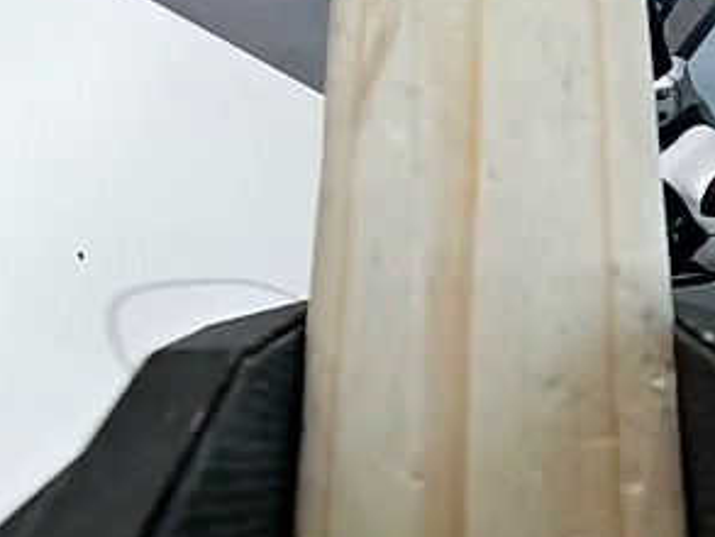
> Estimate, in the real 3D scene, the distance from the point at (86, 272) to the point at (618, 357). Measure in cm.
32.0 cm.
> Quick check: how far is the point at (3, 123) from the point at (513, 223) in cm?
39.3 cm.
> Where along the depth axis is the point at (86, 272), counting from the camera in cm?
36.0 cm.
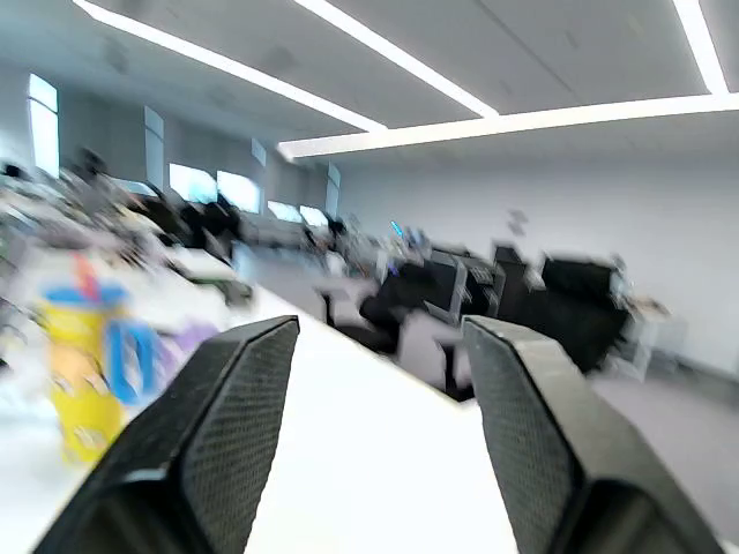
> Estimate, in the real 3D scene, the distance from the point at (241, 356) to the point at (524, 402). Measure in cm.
5.4 cm.
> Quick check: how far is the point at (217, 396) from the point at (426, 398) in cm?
70.9 cm.
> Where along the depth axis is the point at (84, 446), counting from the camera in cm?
40.7 cm.
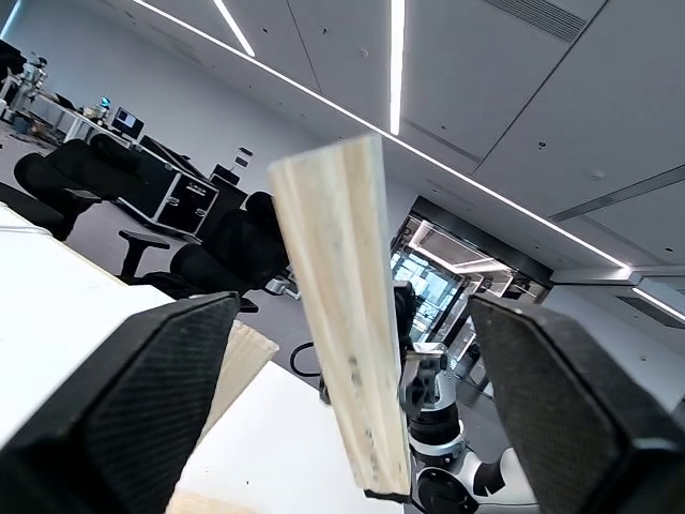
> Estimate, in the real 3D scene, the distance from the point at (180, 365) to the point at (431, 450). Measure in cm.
39.7 cm.
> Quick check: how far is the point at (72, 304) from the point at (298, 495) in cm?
47.6 cm.
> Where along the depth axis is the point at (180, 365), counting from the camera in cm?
6.8 cm.
